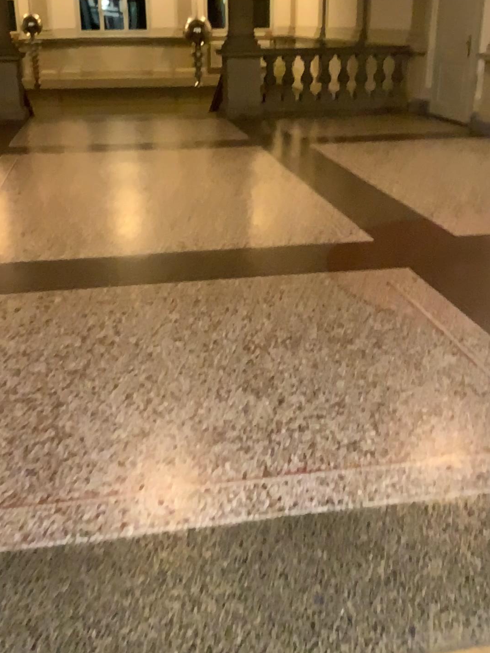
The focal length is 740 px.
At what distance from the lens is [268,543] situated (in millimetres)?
2041

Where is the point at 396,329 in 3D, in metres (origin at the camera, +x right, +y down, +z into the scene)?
(0.69, 0.01, 3.35)

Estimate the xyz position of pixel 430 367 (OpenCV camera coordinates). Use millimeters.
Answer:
(753, 166, 3001)

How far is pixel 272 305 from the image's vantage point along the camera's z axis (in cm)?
363

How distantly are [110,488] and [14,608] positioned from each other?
0.51 meters

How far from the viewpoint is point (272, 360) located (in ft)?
10.1

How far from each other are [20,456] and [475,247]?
306 centimetres

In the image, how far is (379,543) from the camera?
2033mm

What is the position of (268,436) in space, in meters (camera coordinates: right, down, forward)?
(0.08, 0.37, 2.53)

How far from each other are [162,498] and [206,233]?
9.19 ft

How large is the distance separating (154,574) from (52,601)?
261 mm

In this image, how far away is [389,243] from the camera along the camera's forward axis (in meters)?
4.53

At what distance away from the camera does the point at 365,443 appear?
8.14 feet

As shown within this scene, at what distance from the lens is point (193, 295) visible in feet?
12.3

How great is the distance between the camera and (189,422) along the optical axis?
8.57 ft

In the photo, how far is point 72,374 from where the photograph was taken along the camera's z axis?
2.96 meters
